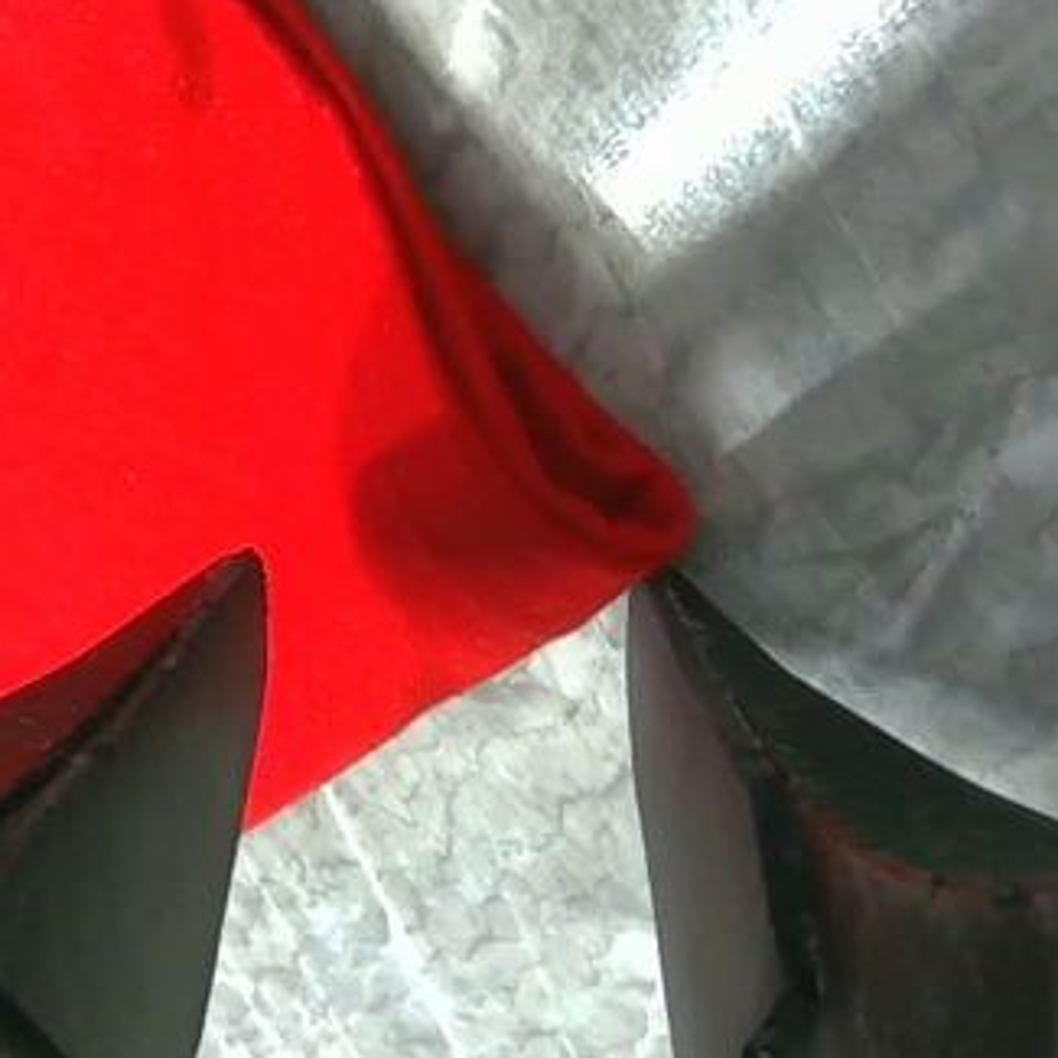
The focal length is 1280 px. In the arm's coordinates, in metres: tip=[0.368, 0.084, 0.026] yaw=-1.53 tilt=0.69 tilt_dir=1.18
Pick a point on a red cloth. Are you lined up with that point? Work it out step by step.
Red cloth: pixel (17, 278)
Where the gripper would land if it went straight down: (463, 573)
Gap right in the picture: about -0.083 m
Gap up in the picture: about 0.013 m
Picture right, in the arm's axes = (cos(yaw), sin(yaw)) = (cos(-1.53), sin(-1.53)) = (0.041, -0.999)
Picture up, in the arm's axes = (-sin(yaw), cos(yaw)) = (0.999, 0.041)
Move = gap right * picture right + gap up * picture up = -0.083 * (0.041, -0.999) + 0.013 * (0.999, 0.041) = (0.010, 0.083) m
New position = tip + move = (0.368, 0.084) + (0.010, 0.083) = (0.378, 0.167) m
Distance to move = sqrt(0.010^2 + 0.083^2) = 0.084 m
Lined up (within 0.02 m)? 0.084 >= 0.02, so no
